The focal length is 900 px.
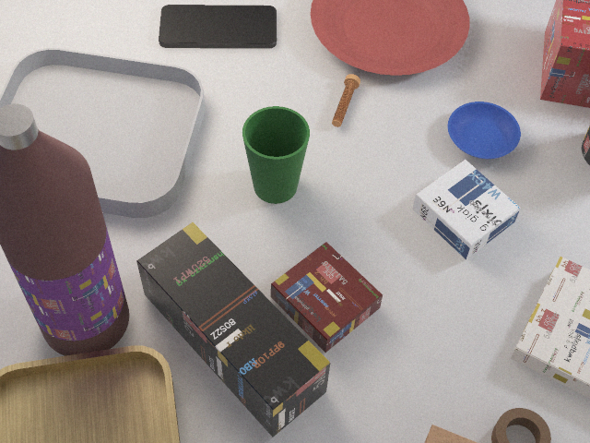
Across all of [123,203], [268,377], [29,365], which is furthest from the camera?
[123,203]

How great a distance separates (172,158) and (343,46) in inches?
10.24

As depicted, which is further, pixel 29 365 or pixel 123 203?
pixel 123 203

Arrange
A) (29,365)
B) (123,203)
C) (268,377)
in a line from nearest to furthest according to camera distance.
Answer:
(268,377)
(29,365)
(123,203)

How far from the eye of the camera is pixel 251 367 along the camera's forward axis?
80.8 cm

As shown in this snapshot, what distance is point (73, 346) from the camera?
0.861m

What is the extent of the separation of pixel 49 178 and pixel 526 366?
0.497 metres

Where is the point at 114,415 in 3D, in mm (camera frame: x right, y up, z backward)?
(-170, -183, -850)

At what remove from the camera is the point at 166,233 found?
3.167ft

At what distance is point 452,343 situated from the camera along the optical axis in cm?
90.3

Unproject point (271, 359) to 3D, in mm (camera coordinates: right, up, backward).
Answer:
(-21, -124, -813)

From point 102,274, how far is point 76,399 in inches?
5.66

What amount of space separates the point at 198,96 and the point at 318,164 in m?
0.170

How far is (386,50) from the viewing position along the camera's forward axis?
43.92 inches

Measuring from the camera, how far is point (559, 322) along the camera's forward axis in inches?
35.10

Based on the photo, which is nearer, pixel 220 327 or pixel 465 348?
pixel 220 327

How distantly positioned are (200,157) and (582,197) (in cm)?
43.0

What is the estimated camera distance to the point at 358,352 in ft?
2.937

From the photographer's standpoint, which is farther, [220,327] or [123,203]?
[123,203]

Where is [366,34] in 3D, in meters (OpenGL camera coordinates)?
(0.089, 0.234, -1.129)

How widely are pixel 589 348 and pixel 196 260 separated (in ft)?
1.281

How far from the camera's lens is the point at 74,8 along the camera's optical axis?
114.7 cm

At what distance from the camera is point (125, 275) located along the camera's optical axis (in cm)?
93.6
